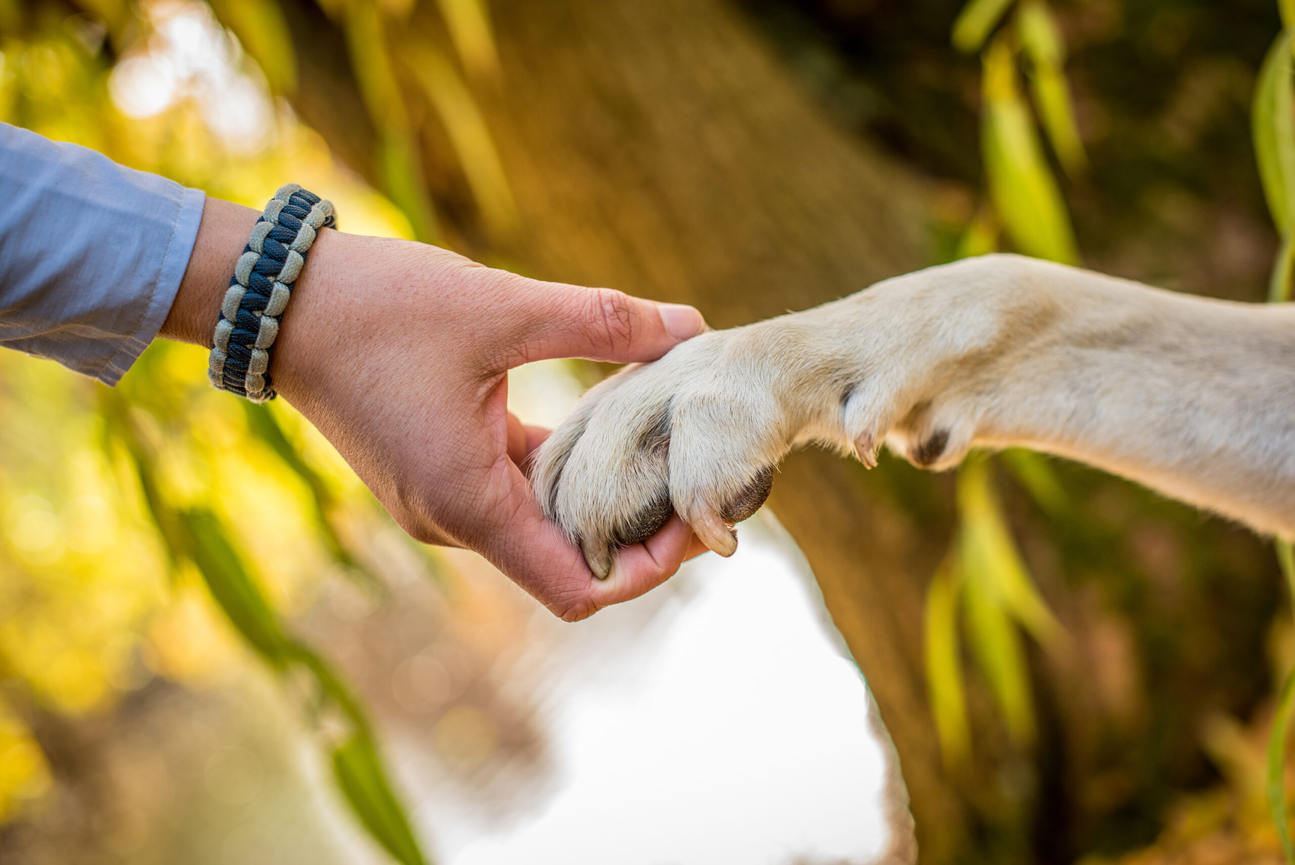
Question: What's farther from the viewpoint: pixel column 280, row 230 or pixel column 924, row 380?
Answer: Pixel column 924, row 380.

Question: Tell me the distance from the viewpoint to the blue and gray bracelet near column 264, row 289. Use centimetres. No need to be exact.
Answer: 29 cm.

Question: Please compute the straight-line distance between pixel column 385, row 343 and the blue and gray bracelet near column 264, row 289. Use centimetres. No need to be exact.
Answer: 4 cm.

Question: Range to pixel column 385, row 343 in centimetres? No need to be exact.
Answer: 30 cm.

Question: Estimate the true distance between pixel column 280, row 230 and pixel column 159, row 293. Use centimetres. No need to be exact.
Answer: 4 cm.

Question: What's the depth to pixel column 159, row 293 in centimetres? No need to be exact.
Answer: 30 cm.

